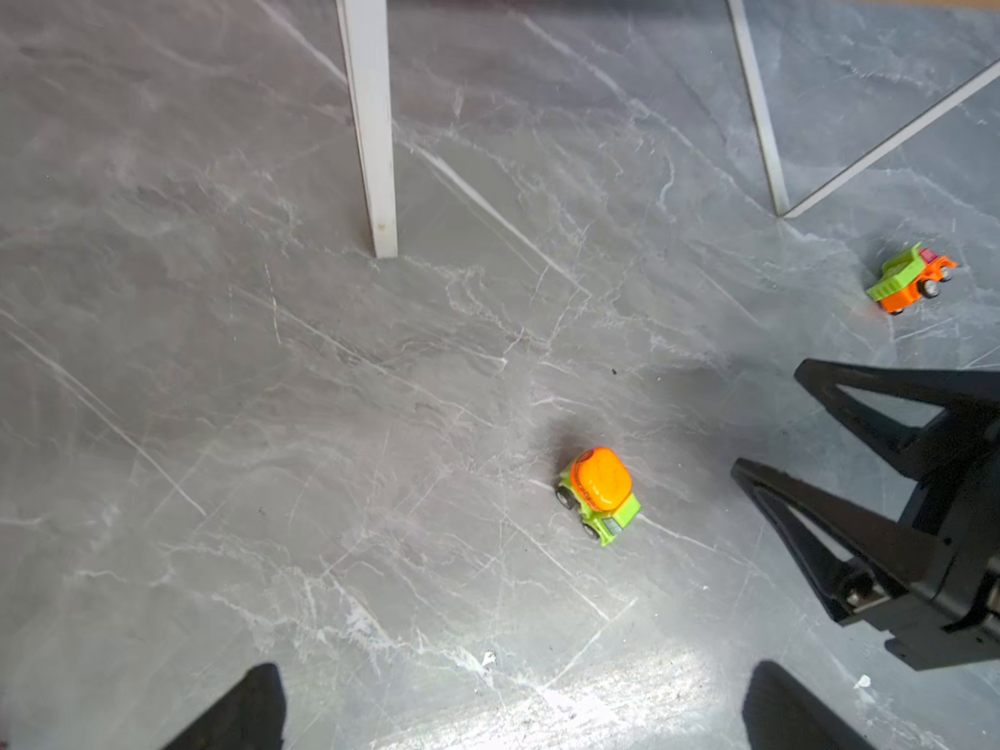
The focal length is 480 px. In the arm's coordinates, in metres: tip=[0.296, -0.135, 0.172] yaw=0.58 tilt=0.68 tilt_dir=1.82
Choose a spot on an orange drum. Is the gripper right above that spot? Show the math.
Orange drum: pixel (597, 493)
Spot straight below the gripper: (434, 576)
Offset right in the picture: about 0.078 m
Offset up in the picture: about 0.041 m
Picture right, in the arm's axes = (cos(yaw), sin(yaw)) = (cos(0.58), sin(0.58)) = (0.836, 0.548)
Picture up, in the arm's axes = (-sin(yaw), cos(yaw)) = (-0.548, 0.836)
Move = offset right * picture right + offset up * picture up = 0.078 * (0.836, 0.548) + 0.041 * (-0.548, 0.836) = (0.043, 0.077) m
Target = tip + move = (0.296, -0.135) + (0.043, 0.077) = (0.339, -0.058) m
Distance to move = sqrt(0.043^2 + 0.077^2) = 0.088 m
Lined up (within 0.02 m)? 0.088 >= 0.02, so no
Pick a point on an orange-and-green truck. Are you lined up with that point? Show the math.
Orange-and-green truck: pixel (910, 279)
Spot straight below the gripper: (434, 576)
Offset right in the picture: about 0.323 m
Offset up in the picture: about 0.178 m
Picture right, in the arm's axes = (cos(yaw), sin(yaw)) = (cos(0.58), sin(0.58)) = (0.836, 0.548)
Picture up, in the arm's axes = (-sin(yaw), cos(yaw)) = (-0.548, 0.836)
Move = offset right * picture right + offset up * picture up = 0.323 * (0.836, 0.548) + 0.178 * (-0.548, 0.836) = (0.172, 0.326) m
Target = tip + move = (0.296, -0.135) + (0.172, 0.326) = (0.468, 0.191) m
Distance to move = sqrt(0.172^2 + 0.326^2) = 0.369 m
Lined up (within 0.02 m)? 0.369 >= 0.02, so no
